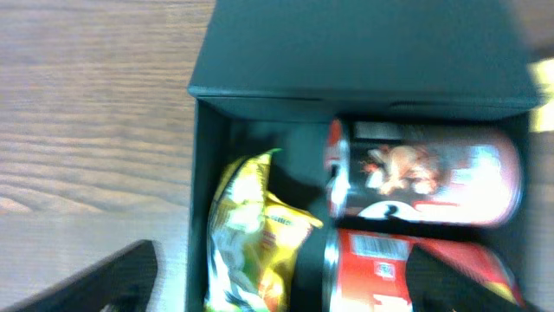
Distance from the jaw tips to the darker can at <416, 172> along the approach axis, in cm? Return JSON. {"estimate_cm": 6.8}
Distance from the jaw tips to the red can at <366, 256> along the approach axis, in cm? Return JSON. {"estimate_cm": 5.1}
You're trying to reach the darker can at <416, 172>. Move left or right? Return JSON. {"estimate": "right"}
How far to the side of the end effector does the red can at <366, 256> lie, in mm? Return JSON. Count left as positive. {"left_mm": -52}
